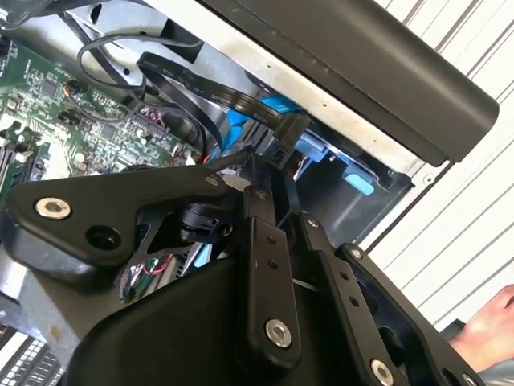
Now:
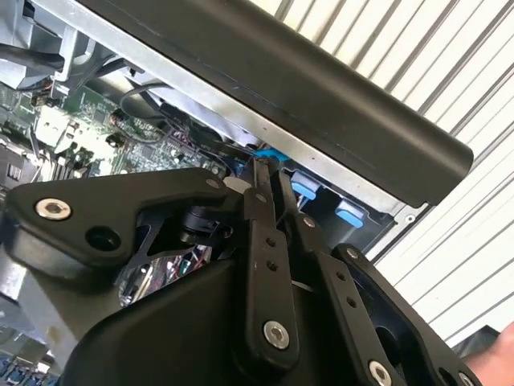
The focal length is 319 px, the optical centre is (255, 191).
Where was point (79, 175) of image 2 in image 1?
[22, 159]
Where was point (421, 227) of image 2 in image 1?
hidden
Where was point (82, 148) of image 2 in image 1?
[27, 128]
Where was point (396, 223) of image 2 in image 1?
[413, 185]
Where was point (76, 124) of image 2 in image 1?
[19, 97]
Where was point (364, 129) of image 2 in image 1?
[385, 69]
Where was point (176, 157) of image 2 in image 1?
[142, 138]
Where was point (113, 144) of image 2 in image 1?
[67, 121]
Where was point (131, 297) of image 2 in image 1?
hidden
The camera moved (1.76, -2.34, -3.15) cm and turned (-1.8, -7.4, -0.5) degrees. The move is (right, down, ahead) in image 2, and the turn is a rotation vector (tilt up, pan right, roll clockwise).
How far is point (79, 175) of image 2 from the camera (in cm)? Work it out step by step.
Match in image 1: (22, 159)
Lens distortion: small
Without the rotation = (22, 159) rotated by (1.8, 7.4, 0.5) degrees = (80, 150)
Shift in y = 150 - 175 = -25 px
Pixels from centre = 150 - 191 = -41 px
Depth = (focal length * move down - pixels from centre * move ahead) / shift = (319 * (-2.34) - (-41) * (-3.15)) / (-25) = (-746.46 - 129.15) / (-25) = -875.61 / (-25) = 35.0 cm
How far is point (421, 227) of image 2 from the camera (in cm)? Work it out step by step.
Match in image 1: hidden, so can't triangulate
Depth ~ 35.5 cm
